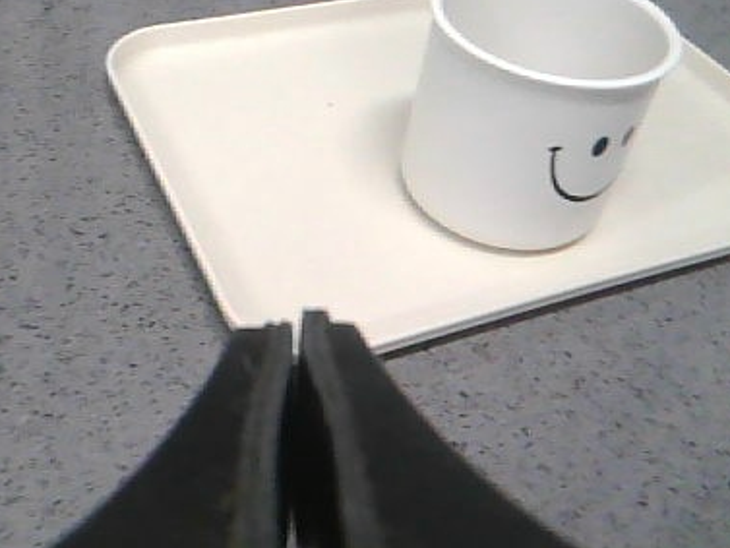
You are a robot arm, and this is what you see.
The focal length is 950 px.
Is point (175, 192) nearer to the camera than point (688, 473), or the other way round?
Looking at point (688, 473) and point (175, 192), what sits nearer the lens is point (688, 473).
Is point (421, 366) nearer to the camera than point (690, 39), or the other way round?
Looking at point (690, 39) and point (421, 366), what sits nearer the lens is point (421, 366).
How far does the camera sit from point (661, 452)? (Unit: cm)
In this image, the depth of point (661, 452) is roughly 32.8 cm.
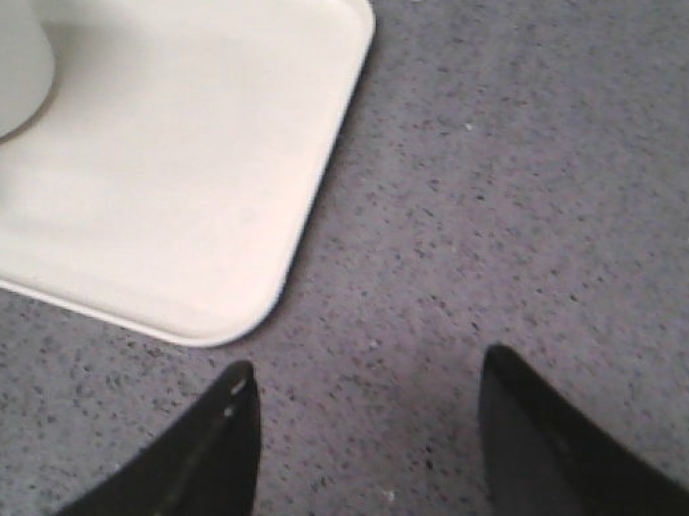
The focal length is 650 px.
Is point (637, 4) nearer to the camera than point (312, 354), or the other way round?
Looking at point (312, 354) and point (637, 4), what sits nearer the lens is point (312, 354).
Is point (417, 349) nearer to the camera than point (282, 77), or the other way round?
Looking at point (282, 77) and point (417, 349), what sits nearer the lens is point (417, 349).
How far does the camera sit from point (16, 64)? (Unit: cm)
In this image, the depth of point (16, 64) is roughly 29.4 cm.
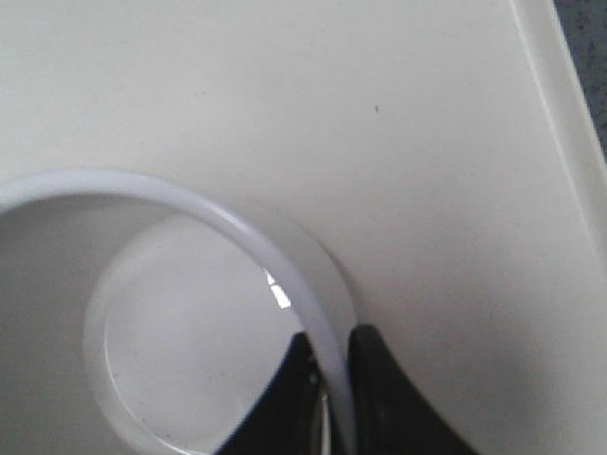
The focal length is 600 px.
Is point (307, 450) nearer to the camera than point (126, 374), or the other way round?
Looking at point (126, 374) and point (307, 450), what sits nearer the lens is point (307, 450).
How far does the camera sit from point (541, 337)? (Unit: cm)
In this image, the depth of point (541, 337) is roughly 21.9 cm.
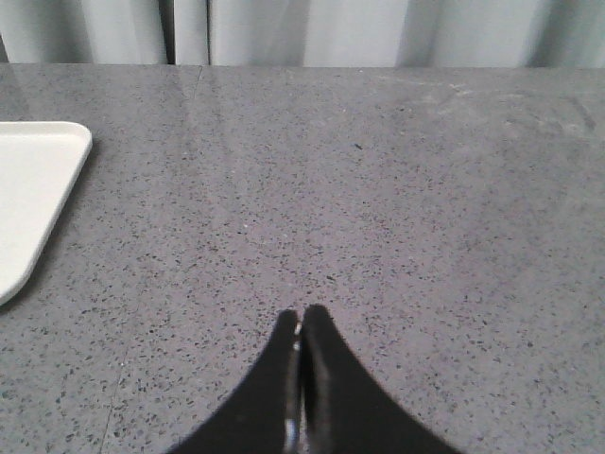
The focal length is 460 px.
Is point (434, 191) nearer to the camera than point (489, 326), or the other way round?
Looking at point (489, 326) and point (434, 191), what sits nearer the lens is point (489, 326).
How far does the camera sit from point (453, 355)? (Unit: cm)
In this image, the depth of point (453, 355) is roughly 27.4 cm.
